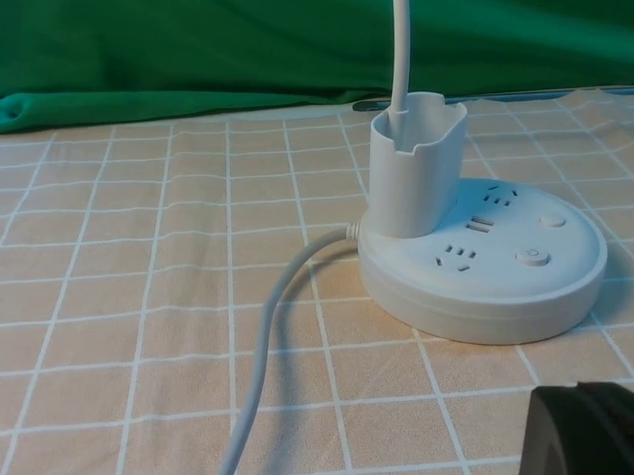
Operator: Which is the more distant of the spot at (555,152) and the spot at (552,384)?
Robot: The spot at (555,152)
Operator: If I'm looking through this camera, how far away is the spot at (204,74)? No need to be exact.
Robot: 627mm
Operator: Could you check if the spot at (585,111) is closer to the camera than 400mm? Answer yes or no.
Robot: No
Operator: Need the farther of the spot at (455,474) and the spot at (44,400) from the camera.
Robot: The spot at (44,400)
Operator: I'd like to know the distance between the spot at (552,384) and the spot at (44,400). No need to be exact.
Robot: 238mm
Operator: how far apart the spot at (555,152) and the spot at (455,474)
No need to be exact.
Robot: 317mm
Operator: Now find how far the spot at (585,111) is from the spot at (204,74). No need to be exact.
Robot: 326mm
Operator: the depth at the spot at (165,438)? No need to be exact.
Robot: 308mm
